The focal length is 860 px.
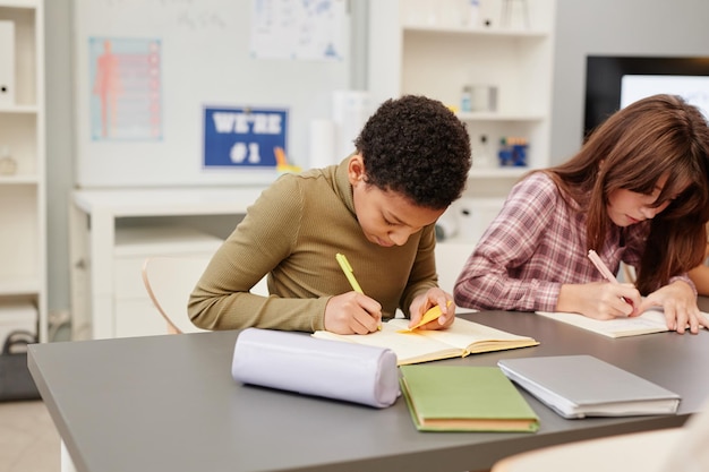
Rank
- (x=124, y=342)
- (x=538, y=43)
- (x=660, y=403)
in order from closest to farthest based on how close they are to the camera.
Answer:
1. (x=660, y=403)
2. (x=124, y=342)
3. (x=538, y=43)

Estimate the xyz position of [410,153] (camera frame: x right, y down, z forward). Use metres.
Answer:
(0.08, -0.12, 1.29)

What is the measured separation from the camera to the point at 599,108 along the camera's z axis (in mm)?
3434

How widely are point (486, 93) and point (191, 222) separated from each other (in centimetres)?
131

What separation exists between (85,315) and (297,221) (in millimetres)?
1891

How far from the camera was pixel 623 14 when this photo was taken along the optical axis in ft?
13.0

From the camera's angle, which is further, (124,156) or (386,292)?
(124,156)

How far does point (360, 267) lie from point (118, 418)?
682 mm

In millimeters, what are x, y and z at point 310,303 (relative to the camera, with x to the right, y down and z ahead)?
(-68, 105, 1338)

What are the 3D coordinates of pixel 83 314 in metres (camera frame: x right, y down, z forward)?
(-0.98, 0.28, 3.12)

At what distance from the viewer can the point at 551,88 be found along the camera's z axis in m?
3.53

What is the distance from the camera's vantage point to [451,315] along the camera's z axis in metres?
1.35

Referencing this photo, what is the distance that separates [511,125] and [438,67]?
0.42 m

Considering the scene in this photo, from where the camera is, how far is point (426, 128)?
1.29m

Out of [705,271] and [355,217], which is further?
[705,271]

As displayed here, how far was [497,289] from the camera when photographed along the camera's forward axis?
1.62 metres

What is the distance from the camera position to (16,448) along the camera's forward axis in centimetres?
246

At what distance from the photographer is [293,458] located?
32.7 inches

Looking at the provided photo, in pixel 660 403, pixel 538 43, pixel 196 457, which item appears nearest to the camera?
pixel 196 457

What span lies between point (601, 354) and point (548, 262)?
1.79ft

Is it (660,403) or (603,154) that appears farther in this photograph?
(603,154)

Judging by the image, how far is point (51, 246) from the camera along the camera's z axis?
3.17 meters

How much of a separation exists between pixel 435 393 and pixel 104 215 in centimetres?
192
